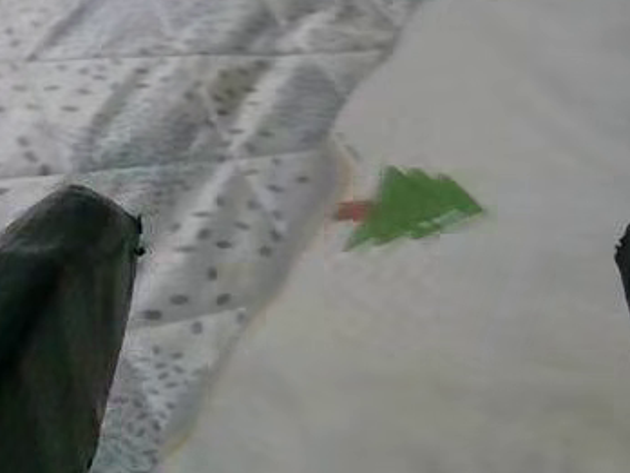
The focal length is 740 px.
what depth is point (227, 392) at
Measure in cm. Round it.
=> approx. 23 centimetres
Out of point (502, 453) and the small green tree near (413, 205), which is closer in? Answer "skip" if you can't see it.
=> point (502, 453)
